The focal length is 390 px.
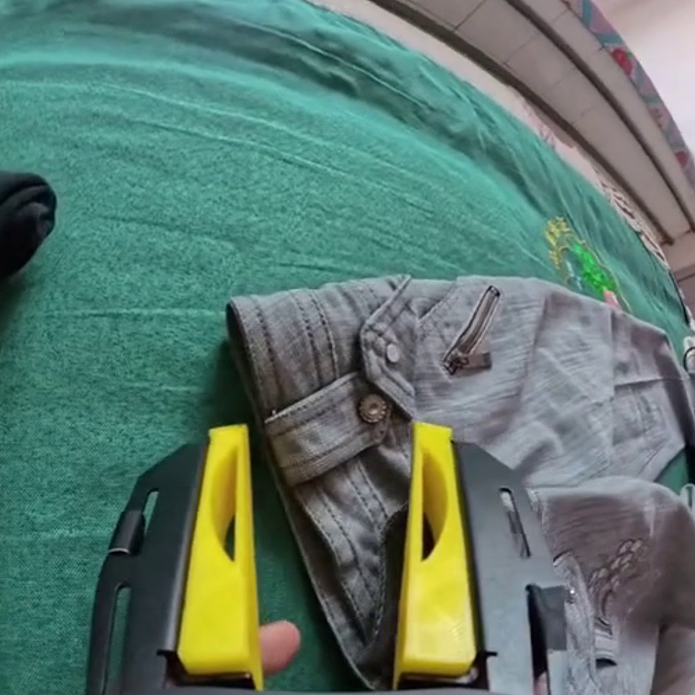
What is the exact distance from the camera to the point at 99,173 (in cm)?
26.4

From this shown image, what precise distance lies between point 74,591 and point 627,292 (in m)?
1.12

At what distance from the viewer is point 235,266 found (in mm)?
293

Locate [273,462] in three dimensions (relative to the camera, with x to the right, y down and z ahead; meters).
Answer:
(-0.045, 0.068, 0.227)

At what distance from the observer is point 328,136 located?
42.4cm

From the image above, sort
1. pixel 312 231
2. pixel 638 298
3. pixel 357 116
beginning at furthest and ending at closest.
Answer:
pixel 638 298 → pixel 357 116 → pixel 312 231

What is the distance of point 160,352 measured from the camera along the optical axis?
0.24m

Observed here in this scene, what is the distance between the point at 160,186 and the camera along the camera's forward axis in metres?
0.29

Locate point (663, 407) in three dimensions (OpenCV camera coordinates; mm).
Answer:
(722, 97, 721)

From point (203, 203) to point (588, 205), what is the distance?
3.129ft

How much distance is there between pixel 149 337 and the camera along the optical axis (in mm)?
238

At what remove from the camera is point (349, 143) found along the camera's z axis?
437 mm

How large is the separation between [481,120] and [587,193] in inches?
16.33

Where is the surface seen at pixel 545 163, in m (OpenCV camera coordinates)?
(0.431, -0.425, 0.779)

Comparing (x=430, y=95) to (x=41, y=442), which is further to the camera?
(x=430, y=95)

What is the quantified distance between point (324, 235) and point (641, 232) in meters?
1.60

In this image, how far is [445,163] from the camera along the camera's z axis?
21.63 inches

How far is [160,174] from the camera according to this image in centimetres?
29.3

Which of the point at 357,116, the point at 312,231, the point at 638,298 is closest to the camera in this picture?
the point at 312,231

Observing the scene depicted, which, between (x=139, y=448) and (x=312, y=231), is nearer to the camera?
(x=139, y=448)

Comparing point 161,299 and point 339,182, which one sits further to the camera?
point 339,182

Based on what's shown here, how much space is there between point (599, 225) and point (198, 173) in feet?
3.17

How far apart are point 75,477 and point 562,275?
71.7 centimetres
